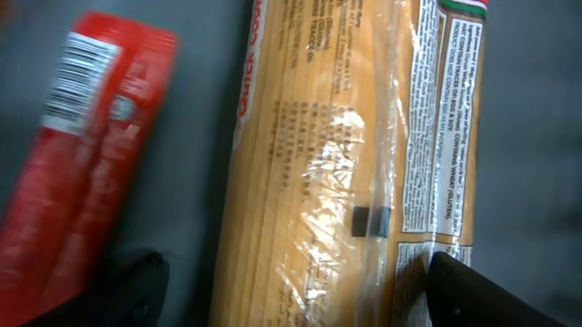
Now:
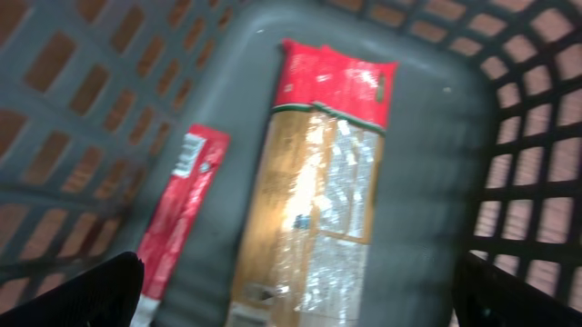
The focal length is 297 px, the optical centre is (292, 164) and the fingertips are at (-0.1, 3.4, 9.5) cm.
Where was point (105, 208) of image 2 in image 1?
out of view
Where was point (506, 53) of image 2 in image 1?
out of view
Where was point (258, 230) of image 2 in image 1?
[266, 256]
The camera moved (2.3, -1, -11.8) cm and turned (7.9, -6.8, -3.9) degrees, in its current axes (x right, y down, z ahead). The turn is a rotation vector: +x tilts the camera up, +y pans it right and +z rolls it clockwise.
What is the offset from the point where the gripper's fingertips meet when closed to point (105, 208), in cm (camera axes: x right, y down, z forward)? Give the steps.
Same point in image 1: out of view, so can't triangulate
Depth ≈ 18.4 cm
Right of the camera ≈ -11.8 cm
Down from the camera ≈ 2.8 cm
Offset = (right, down, depth) - fingertips = (-11.8, 2.8, 18.4) - (-0.1, 3.4, 9.5) = (-11.7, -0.6, 8.9) cm
Would the fingertips close on that exact spot? no
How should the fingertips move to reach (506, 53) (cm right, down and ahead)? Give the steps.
Same point in image 1: out of view, so can't triangulate
Depth ≈ 21.4 cm
Right of the camera ≈ 15.7 cm
Down from the camera ≈ -8.2 cm
Offset = (right, down, depth) - fingertips = (15.7, -8.2, 21.4) - (-0.1, 3.4, 9.5) = (15.8, -11.6, 11.9) cm
Would the fingertips close on that exact spot? no
